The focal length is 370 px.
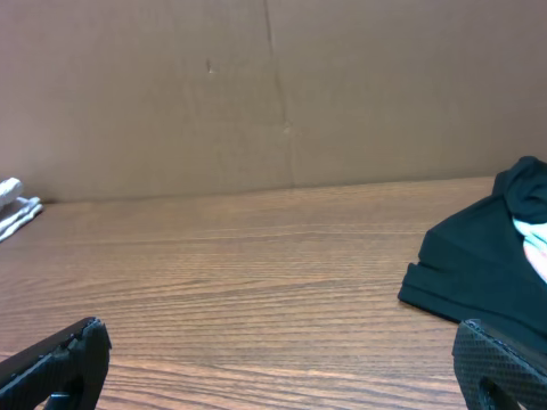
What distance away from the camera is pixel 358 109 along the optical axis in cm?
55.8

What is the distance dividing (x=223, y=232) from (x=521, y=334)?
37.7 centimetres

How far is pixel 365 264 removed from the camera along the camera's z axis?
42.1 centimetres

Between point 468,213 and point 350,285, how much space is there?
194 mm

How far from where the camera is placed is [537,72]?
0.486m

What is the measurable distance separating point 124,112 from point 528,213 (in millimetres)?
609

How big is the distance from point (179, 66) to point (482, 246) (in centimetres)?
48.7

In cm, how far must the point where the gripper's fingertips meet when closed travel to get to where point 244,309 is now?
30.5

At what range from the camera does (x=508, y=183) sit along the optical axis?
1.558ft

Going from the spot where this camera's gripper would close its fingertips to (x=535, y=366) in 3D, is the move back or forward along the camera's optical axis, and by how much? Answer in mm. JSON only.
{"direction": "back", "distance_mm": 28}

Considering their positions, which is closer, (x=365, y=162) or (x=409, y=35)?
(x=409, y=35)

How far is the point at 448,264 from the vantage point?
383 mm

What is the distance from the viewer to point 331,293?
15.30 inches

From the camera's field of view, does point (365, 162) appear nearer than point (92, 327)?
No

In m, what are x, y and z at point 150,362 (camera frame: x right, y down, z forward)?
(-0.113, 0.146, 0.342)

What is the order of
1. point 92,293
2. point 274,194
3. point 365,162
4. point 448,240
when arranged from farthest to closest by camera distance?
point 274,194 > point 365,162 > point 92,293 > point 448,240

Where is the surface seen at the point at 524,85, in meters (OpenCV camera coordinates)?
(0.347, -0.164, 0.498)

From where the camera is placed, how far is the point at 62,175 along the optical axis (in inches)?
28.97

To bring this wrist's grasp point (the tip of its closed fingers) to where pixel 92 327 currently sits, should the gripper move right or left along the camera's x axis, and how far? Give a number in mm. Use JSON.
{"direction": "left", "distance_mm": 45}

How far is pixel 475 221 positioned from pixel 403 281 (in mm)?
144

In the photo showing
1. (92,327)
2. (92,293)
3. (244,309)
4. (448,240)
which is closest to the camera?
(92,327)

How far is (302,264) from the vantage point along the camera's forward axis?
0.442 metres

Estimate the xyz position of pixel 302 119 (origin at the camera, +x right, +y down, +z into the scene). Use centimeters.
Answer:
(4.6, -13.5, 58.2)

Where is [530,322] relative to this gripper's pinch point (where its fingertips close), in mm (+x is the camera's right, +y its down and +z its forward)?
(209, 62, 201)

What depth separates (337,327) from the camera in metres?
0.344

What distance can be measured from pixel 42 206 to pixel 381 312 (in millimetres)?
699

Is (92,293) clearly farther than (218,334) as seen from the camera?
Yes
